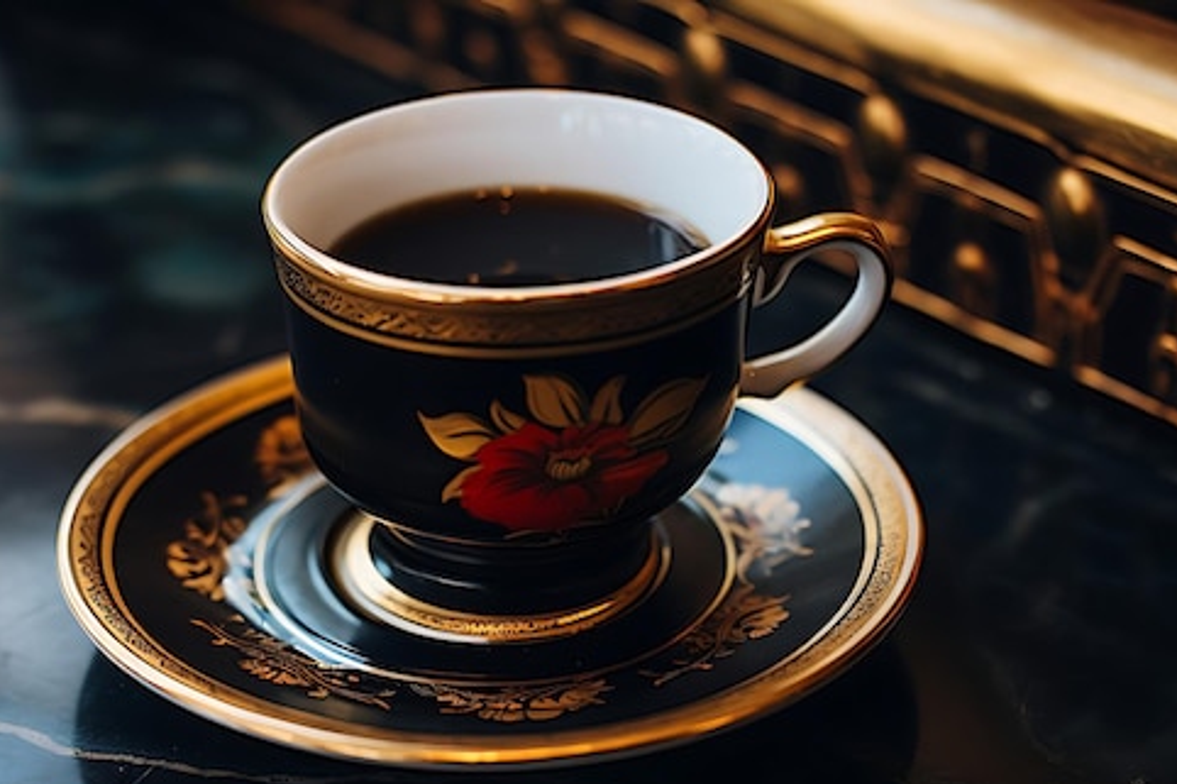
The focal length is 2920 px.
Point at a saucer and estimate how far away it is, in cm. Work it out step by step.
Location: (411, 697)
Endpoints: (67, 587), (902, 602)
Span in the image = √((902 - 67)² + (602 - 587)²) = 835 px
Actual span ≈ 14.2 cm
Distance from the camera = focal length × actual span / span in the image = 2920 × 14.2 / 835 = 49.7 cm
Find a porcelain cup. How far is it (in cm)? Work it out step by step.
Location: (538, 367)
Endpoints: (308, 445), (860, 216)
Span in the image = √((860 - 308)² + (445 - 216)²) = 598 px
Actual span ≈ 9.8 cm
Distance from the camera = focal length × actual span / span in the image = 2920 × 9.8 / 598 = 47.9 cm
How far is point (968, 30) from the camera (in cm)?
55.7
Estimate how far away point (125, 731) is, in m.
0.484
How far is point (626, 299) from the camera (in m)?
0.455
